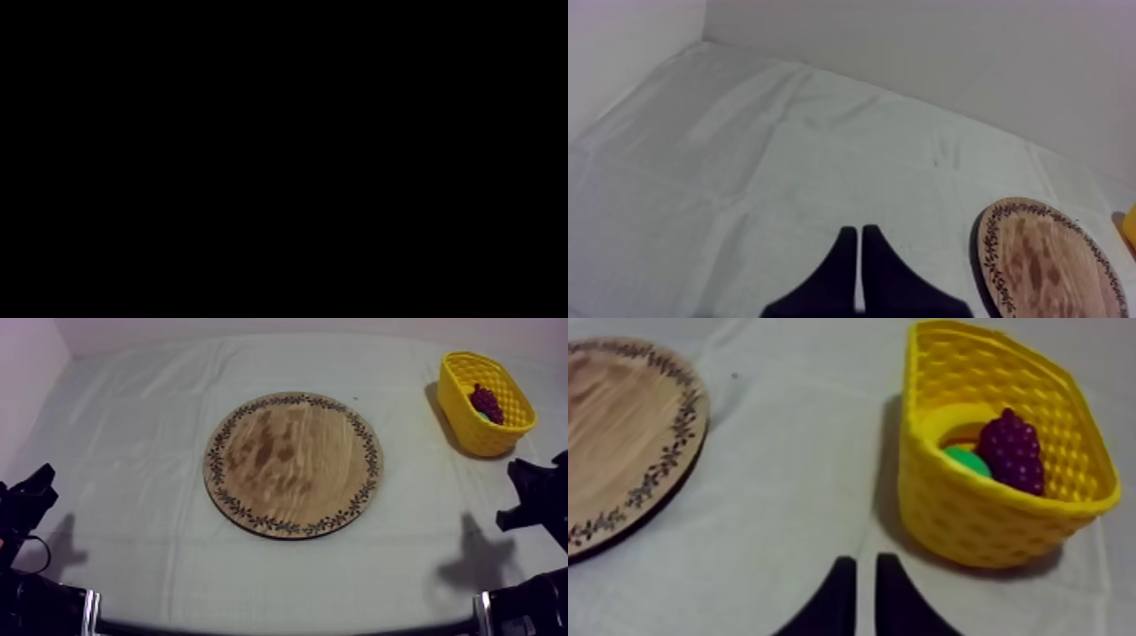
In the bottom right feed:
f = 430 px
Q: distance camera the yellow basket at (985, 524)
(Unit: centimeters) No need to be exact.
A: 27
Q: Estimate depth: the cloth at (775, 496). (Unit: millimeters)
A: 334
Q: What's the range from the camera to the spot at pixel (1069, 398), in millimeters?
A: 365
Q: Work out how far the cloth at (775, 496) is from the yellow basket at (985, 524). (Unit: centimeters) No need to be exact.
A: 16
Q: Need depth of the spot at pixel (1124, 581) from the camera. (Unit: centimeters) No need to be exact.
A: 34
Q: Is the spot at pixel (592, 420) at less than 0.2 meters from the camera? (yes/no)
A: no
